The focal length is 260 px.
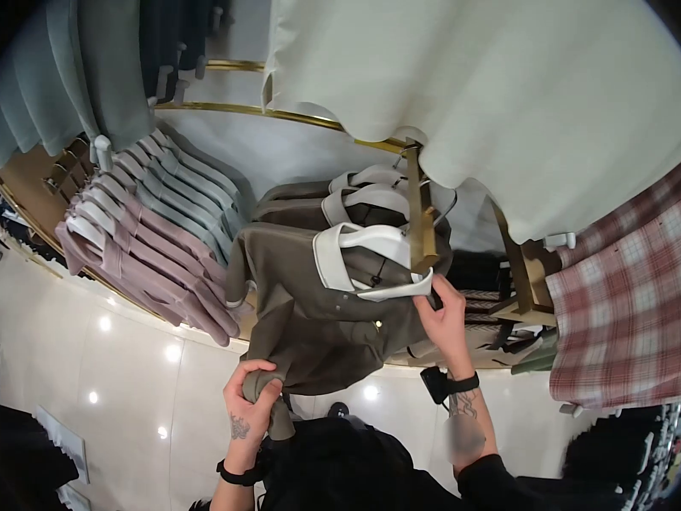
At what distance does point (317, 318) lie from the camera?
59.3 cm

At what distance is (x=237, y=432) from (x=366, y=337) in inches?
14.19

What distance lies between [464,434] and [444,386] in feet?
0.315

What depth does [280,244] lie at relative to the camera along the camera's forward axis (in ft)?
1.308

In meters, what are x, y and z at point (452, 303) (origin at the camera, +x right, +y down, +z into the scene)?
(0.167, 0.070, 0.360)

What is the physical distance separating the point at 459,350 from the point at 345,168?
1.449 ft

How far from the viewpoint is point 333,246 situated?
36.1 cm

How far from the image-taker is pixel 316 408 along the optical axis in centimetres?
127.4

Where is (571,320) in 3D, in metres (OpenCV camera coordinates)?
(0.363, 0.097, 0.279)

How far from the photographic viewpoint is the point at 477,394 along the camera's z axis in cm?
33.8

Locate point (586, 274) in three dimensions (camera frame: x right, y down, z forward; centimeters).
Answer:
(36.9, 2.4, 26.0)

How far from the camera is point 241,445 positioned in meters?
0.262

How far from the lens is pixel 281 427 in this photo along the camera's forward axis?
0.922ft

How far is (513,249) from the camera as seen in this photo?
1.330 feet

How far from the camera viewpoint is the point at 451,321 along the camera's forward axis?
1.179 ft
